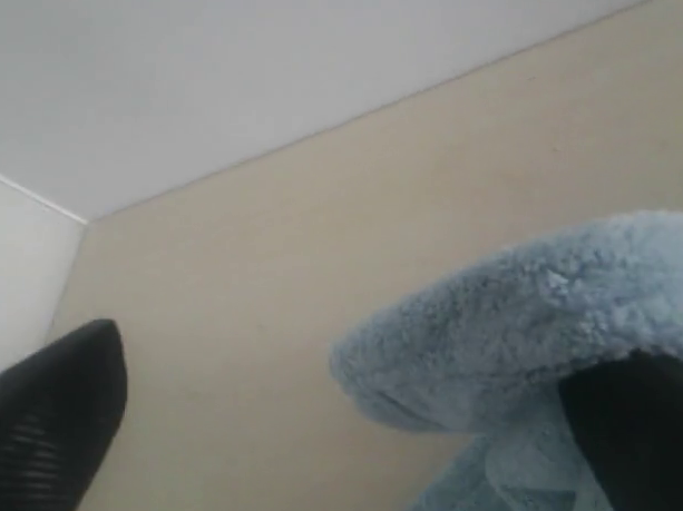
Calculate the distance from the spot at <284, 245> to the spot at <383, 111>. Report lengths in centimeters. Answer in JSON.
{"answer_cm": 12.3}
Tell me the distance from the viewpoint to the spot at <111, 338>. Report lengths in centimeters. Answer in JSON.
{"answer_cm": 11.4}
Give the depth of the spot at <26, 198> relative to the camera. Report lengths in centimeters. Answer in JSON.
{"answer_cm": 52.8}
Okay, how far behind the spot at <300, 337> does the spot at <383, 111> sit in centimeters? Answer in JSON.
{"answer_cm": 5.4}
